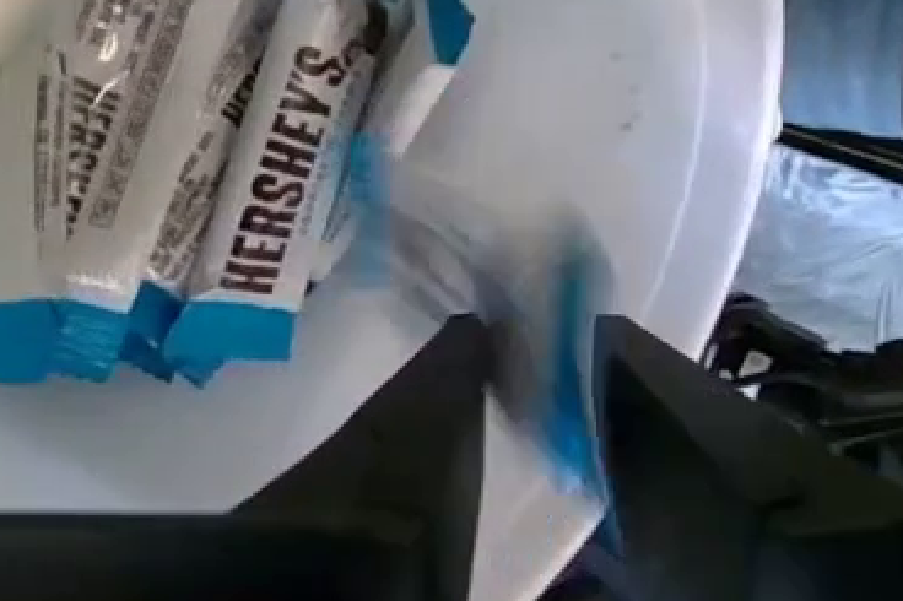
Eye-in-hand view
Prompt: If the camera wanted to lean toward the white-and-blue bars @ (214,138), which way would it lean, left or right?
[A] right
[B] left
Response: B

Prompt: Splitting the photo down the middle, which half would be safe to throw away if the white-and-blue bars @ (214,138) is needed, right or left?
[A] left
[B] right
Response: B

